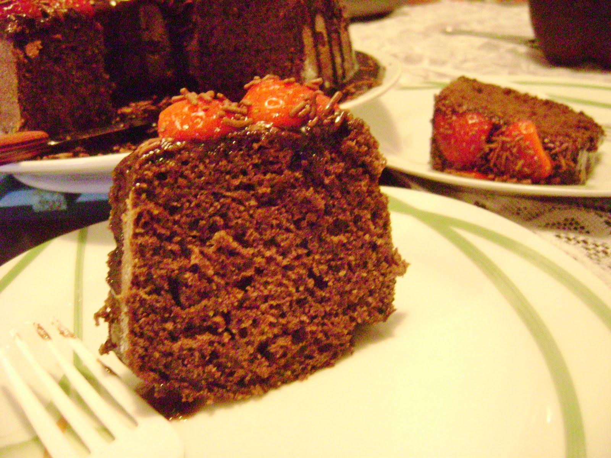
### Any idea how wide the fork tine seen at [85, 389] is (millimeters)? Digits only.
4

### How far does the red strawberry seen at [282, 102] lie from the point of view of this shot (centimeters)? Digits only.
19.5

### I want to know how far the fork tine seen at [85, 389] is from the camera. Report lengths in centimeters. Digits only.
19.2

